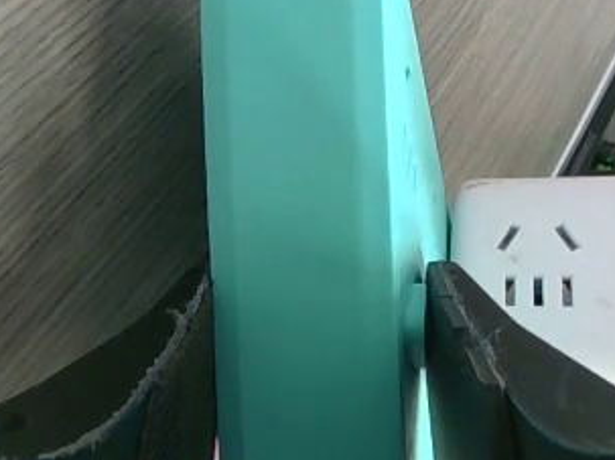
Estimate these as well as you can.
(1) The surface at (x=275, y=282) or the surface at (x=599, y=155): which one is nearer the camera?
a. the surface at (x=599, y=155)
b. the surface at (x=275, y=282)
Solution: b. the surface at (x=275, y=282)
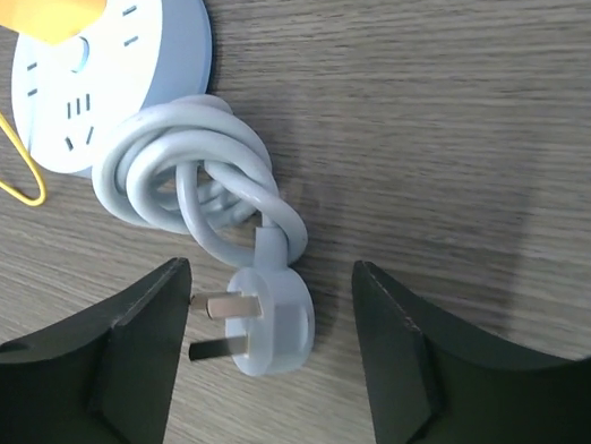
(2) The surface at (x=383, y=392) or the surface at (x=246, y=212): which one is nearer the camera?
a. the surface at (x=383, y=392)
b. the surface at (x=246, y=212)
Solution: a. the surface at (x=383, y=392)
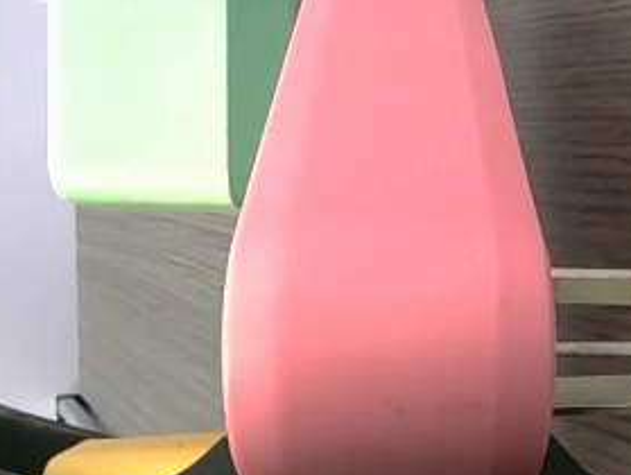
(3) The surface at (x=109, y=62) or the surface at (x=23, y=261): which one is nearer the camera?
a. the surface at (x=23, y=261)
b. the surface at (x=109, y=62)
Solution: b. the surface at (x=109, y=62)
